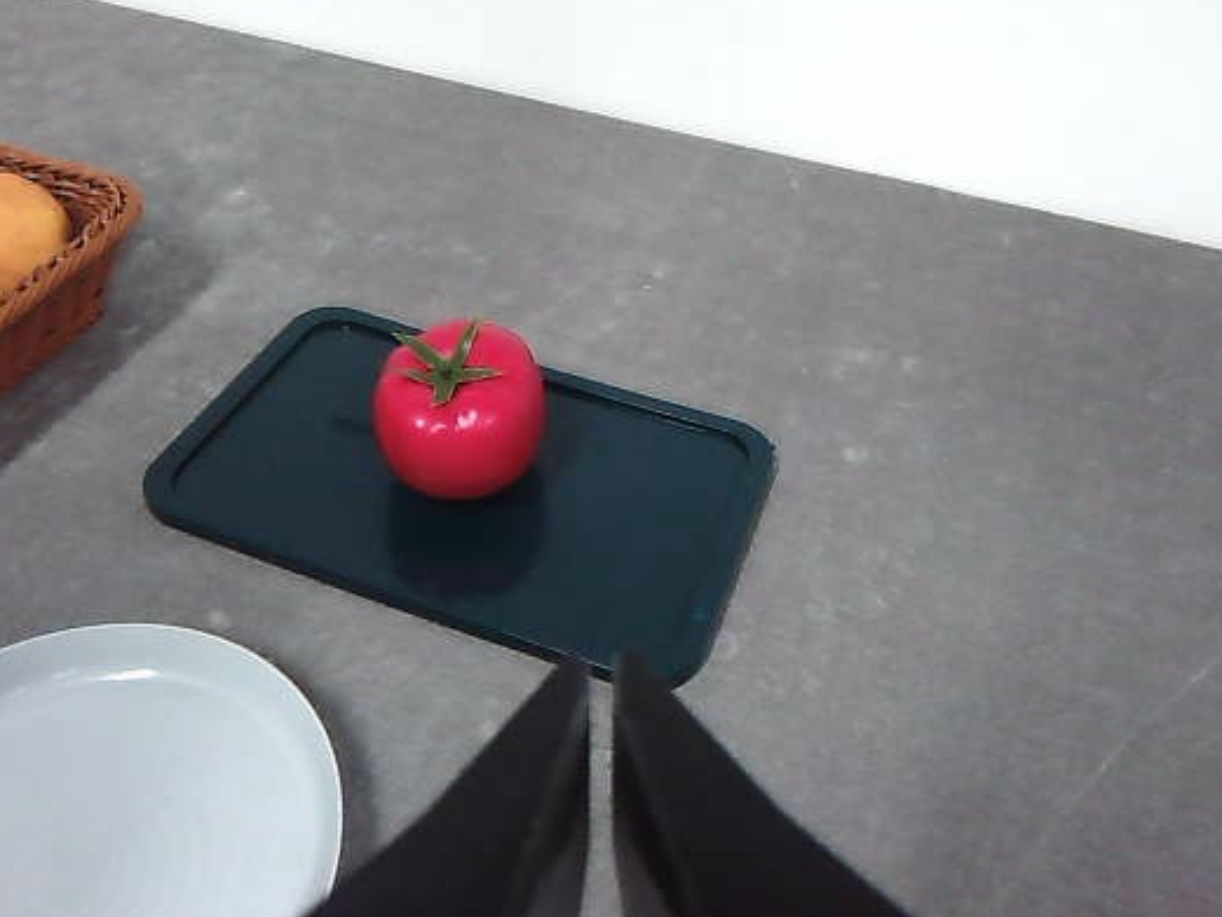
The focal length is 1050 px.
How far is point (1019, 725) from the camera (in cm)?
42.7
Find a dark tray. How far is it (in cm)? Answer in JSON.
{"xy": [625, 533], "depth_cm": 48.3}
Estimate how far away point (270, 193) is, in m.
0.680
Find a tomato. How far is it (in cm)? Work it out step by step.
Pixel: (460, 409)
Opposite edges: (459, 322), (459, 498)
Apparent span = 498 - 322 = 176 px
Actual span ≈ 8.2 cm
Depth = focal length · actual span / apparent span = 1050 · 8.2 / 176 = 48.9 cm
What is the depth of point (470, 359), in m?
0.466
